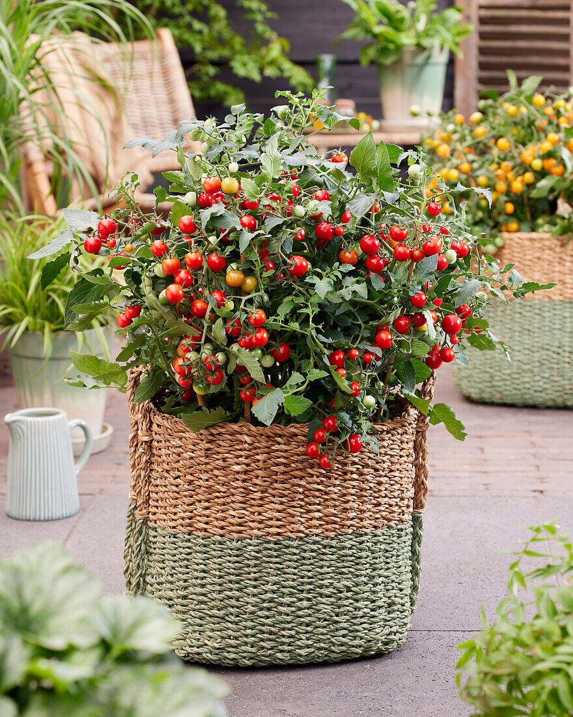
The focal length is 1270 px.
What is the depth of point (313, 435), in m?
1.474
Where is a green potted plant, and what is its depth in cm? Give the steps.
Location: (282, 381)
Opposite edges: (278, 661), (286, 93)
Size in the image = sqrt((286 - 278)^2 + (661 - 93)^2) = 568 px
True size ≈ 66.8 cm
Depth = focal length * true size / size in the image = 1270 * 66.8 / 568 = 149.4 cm
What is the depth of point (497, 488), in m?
2.181
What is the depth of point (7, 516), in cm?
204.8
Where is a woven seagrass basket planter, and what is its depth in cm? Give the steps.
Location: (276, 538)
Opposite edges: (129, 512), (417, 561)
Size in the image = sqrt((417 - 129)^2 + (561 - 512)^2) = 292 px
True size ≈ 35.1 cm
Depth = focal length * true size / size in the image = 1270 * 35.1 / 292 = 152.7 cm
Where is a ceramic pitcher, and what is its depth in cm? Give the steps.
Location: (43, 464)
Opposite edges: (41, 520), (45, 408)
Size in the image = sqrt((45 - 41)^2 + (520 - 408)^2) = 112 px
True size ≈ 17.7 cm
Depth = focal length * true size / size in the image = 1270 * 17.7 / 112 = 200.7 cm
